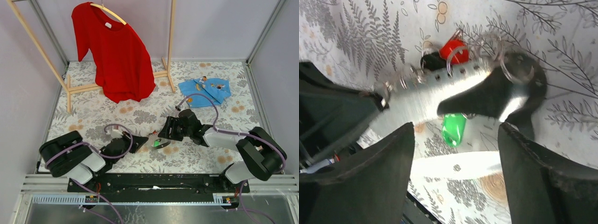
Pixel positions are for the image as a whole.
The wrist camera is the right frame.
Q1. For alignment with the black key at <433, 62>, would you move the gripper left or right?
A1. Left.

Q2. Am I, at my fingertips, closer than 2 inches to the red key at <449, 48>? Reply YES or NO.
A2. NO.

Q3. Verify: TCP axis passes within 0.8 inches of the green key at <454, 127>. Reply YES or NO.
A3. NO.

